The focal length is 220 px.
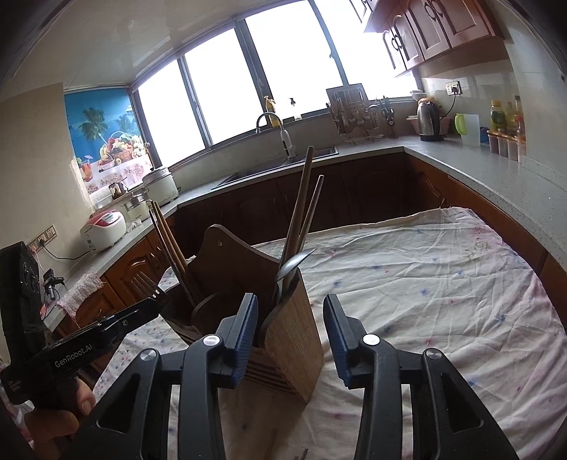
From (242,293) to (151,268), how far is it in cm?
113.8

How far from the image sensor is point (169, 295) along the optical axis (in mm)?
210

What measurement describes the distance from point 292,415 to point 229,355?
7.13 inches

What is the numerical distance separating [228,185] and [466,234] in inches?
46.29

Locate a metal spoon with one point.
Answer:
(294,264)

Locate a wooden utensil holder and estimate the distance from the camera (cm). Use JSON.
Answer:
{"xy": [291, 333], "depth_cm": 15.8}

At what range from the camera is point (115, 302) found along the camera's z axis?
2.581ft

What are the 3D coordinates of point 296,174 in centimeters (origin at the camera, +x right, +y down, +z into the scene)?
(4.3, -36.3, 111.5)

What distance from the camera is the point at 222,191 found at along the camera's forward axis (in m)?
1.231

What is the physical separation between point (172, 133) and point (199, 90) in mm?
527

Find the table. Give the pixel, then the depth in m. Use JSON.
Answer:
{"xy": [443, 283], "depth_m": 0.261}

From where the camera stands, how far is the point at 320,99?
1.473m

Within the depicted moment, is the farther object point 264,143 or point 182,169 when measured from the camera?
point 182,169

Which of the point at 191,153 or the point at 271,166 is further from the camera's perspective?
the point at 191,153

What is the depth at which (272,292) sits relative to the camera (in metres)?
0.186

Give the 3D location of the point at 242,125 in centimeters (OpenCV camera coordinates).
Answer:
(-40.3, -104.1, 171.3)

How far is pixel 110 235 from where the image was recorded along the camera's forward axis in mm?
978

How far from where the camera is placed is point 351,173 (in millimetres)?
1058

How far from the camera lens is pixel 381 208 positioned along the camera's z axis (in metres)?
1.125

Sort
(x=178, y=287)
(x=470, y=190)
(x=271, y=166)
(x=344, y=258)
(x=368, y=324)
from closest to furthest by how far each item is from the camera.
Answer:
(x=178, y=287) < (x=368, y=324) < (x=344, y=258) < (x=470, y=190) < (x=271, y=166)
